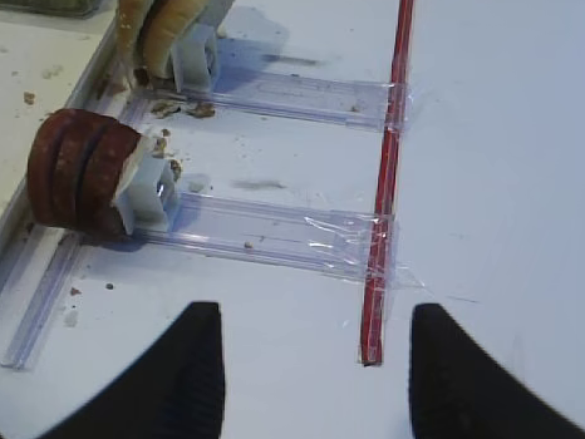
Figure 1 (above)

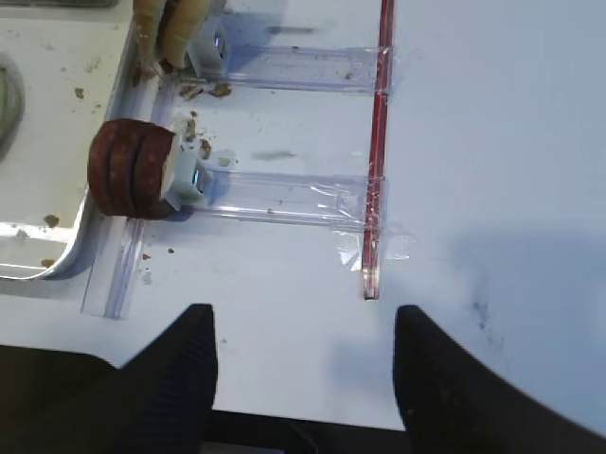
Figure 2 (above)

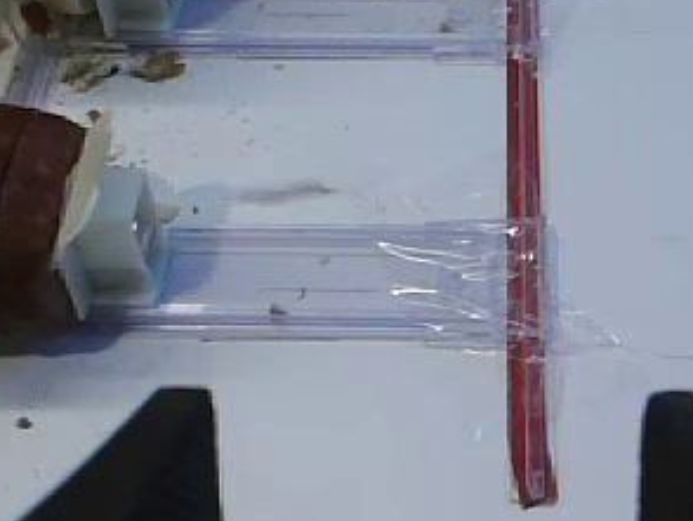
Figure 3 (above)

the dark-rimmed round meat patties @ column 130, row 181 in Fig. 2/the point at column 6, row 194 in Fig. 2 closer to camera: The dark-rimmed round meat patties @ column 130, row 181 in Fig. 2
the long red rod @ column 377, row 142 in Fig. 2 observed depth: 339 millimeters
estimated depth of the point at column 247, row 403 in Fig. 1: 83 millimeters
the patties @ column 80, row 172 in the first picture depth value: 296 millimeters
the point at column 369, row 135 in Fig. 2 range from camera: 340 millimeters
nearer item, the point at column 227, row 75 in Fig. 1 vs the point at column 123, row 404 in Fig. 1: The point at column 123, row 404 in Fig. 1
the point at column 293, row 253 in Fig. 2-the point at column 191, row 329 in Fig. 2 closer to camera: The point at column 191, row 329 in Fig. 2
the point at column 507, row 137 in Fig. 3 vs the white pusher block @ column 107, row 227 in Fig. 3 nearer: The white pusher block @ column 107, row 227 in Fig. 3
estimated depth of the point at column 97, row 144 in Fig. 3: 319 millimeters
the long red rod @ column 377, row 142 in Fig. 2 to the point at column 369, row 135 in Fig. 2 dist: 8 millimeters
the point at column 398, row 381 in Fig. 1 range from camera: 294 millimeters
